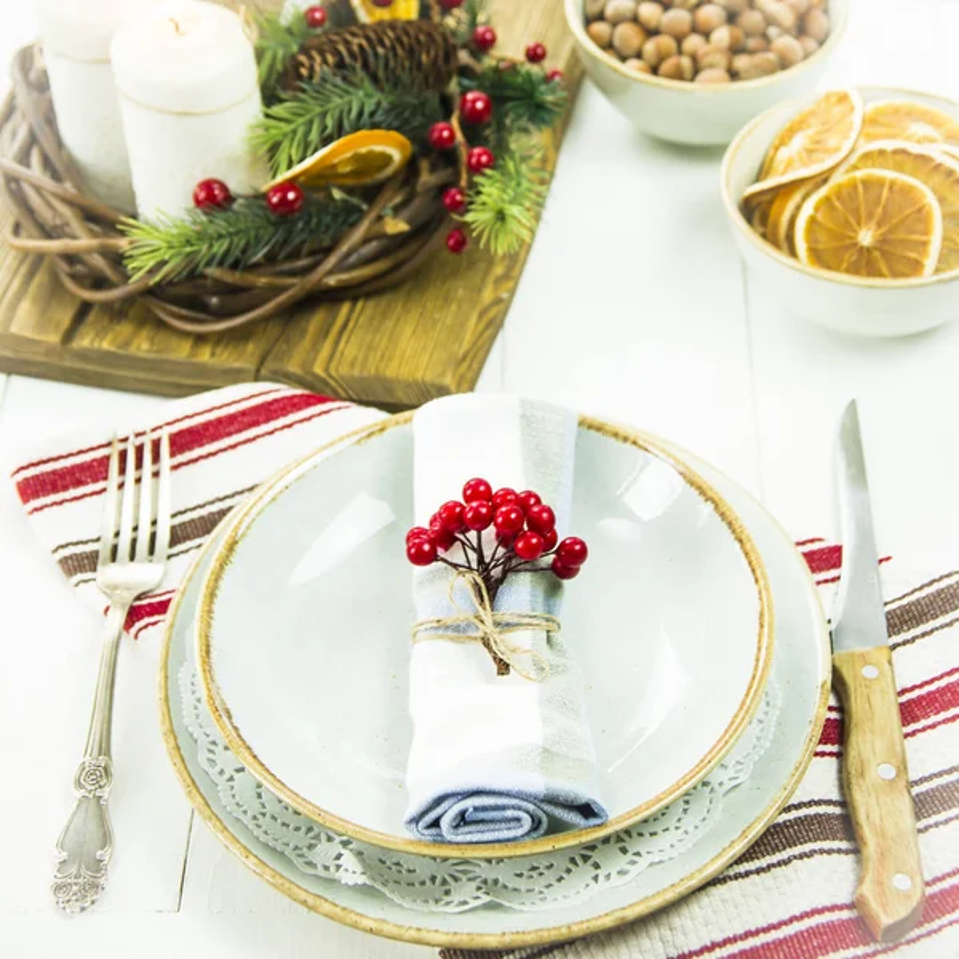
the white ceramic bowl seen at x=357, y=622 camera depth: 74.2 cm
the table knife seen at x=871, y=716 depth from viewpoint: 71.1 cm
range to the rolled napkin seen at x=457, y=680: 67.8 cm
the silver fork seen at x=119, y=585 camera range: 77.6 cm
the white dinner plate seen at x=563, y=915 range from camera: 64.6 cm
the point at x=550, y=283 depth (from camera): 95.8 cm
